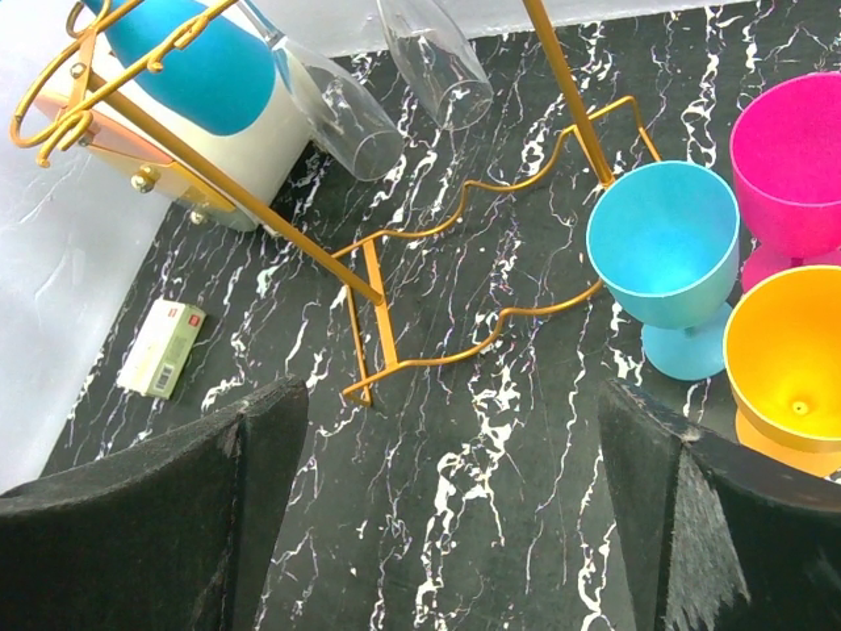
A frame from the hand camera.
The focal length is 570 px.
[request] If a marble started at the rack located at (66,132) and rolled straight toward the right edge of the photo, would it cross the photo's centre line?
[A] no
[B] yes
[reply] [B]
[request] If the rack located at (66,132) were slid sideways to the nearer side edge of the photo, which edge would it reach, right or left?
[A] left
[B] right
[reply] [A]
